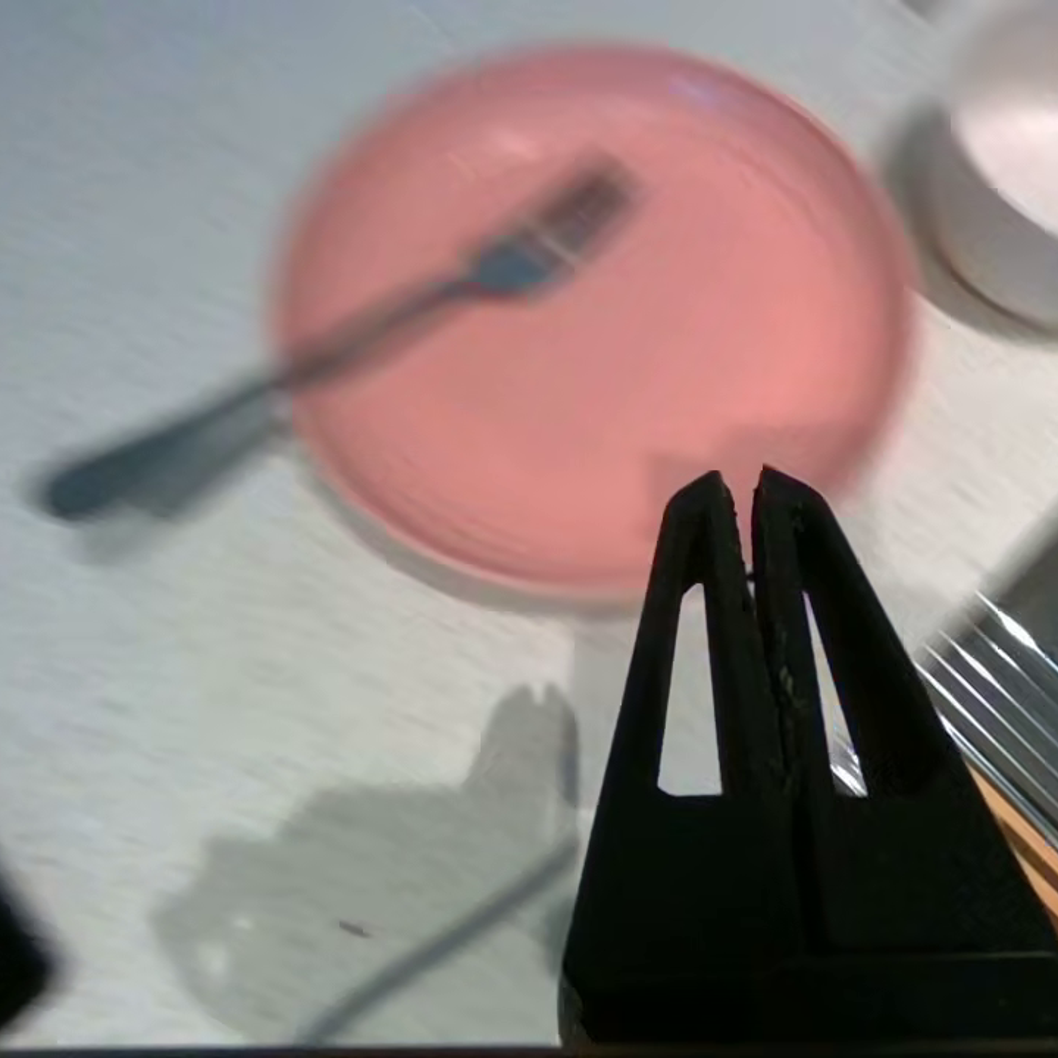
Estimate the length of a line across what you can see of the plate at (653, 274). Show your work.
Real size: about 19.5 cm
Opposite edges: (314, 456), (857, 166)
Size in pixels = sqrt((857 - 314)^2 + (456 - 166)^2) = 616 px
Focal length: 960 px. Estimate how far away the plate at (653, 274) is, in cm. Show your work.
Distance = focal length * real size / size in pixels = 960 * 19.5 / 616 = 30.4 cm
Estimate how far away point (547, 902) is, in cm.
26.1
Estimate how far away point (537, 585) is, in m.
0.265
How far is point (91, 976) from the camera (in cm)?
25.0
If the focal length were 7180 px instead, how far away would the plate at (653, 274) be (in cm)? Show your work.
Distance = focal length * real size / size in pixels = 7180 * 19.5 / 616 = 227.3 cm
